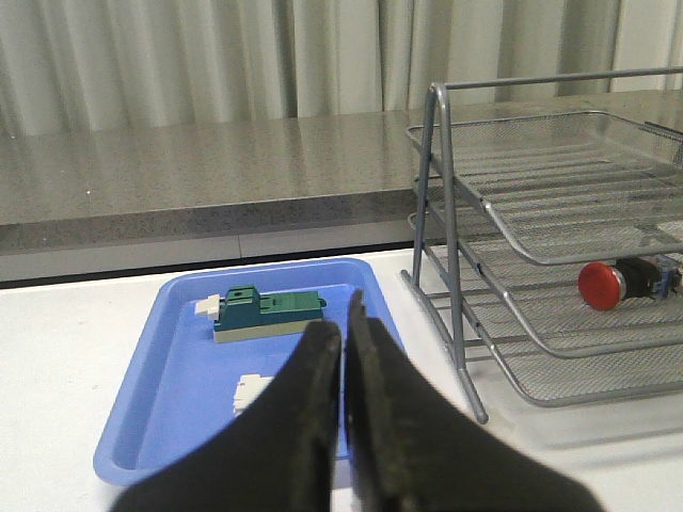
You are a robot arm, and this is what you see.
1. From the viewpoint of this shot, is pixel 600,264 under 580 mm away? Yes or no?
yes
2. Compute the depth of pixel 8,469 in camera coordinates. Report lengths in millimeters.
Roughly 431 mm from the viewpoint.
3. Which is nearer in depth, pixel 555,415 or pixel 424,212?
Closer: pixel 555,415
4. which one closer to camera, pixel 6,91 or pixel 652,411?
Pixel 652,411 is nearer the lens.
